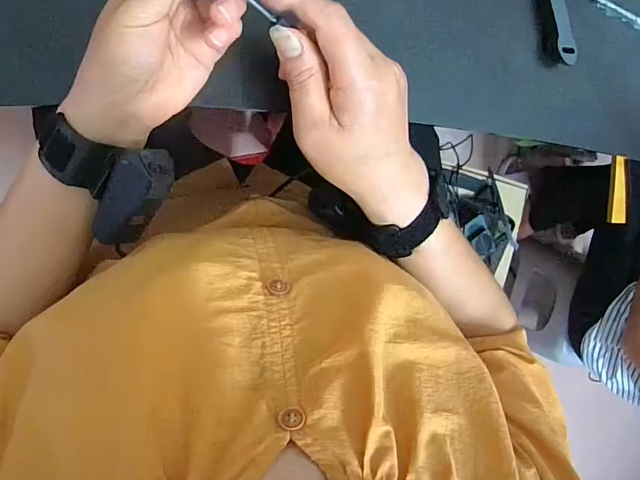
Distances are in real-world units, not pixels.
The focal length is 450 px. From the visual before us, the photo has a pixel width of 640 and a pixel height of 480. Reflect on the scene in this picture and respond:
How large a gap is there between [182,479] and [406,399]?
120 millimetres

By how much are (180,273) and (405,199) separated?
0.151 metres

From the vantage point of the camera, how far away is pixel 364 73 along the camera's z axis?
23.5 centimetres

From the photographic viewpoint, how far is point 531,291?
1115 mm

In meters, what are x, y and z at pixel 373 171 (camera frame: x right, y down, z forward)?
(0.033, -0.040, 0.273)

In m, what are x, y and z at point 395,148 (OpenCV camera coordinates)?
(0.048, -0.055, 0.273)

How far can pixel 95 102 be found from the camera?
224 mm

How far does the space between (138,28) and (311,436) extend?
8.98 inches

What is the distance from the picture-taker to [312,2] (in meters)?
0.218

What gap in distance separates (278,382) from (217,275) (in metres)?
0.071

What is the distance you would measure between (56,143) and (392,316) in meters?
0.224

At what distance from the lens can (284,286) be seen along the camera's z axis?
26.0 centimetres

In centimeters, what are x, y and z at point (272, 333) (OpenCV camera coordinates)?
(-2.5, 5.0, 24.2)

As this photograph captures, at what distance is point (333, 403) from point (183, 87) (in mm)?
202

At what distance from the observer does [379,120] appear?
25.2 cm

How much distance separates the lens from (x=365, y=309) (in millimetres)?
253

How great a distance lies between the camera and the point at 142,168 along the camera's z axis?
9.21 inches

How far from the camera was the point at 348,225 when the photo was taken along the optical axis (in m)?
0.342
